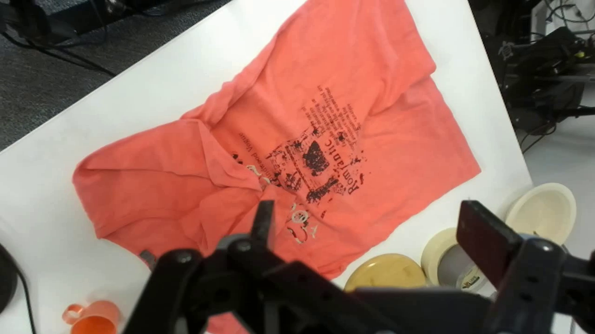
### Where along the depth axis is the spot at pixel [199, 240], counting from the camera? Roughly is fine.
51 cm

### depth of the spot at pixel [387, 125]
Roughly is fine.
53 cm

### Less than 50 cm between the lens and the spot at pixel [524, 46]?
No

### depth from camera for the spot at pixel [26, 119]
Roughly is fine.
112 cm

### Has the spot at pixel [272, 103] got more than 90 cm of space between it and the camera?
No

